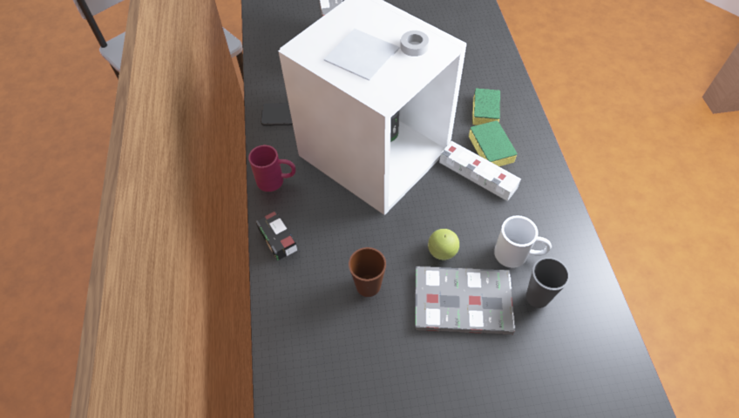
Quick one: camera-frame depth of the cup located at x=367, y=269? 3.9 ft
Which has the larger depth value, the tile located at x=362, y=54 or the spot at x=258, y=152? the spot at x=258, y=152
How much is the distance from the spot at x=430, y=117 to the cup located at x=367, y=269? 1.3 ft
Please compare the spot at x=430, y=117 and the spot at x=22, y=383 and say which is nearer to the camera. the spot at x=430, y=117
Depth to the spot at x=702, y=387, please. 6.3 ft
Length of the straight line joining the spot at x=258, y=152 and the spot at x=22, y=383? 4.6 ft
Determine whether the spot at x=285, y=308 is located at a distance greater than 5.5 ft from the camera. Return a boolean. false
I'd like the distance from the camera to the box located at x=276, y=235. 4.0 ft
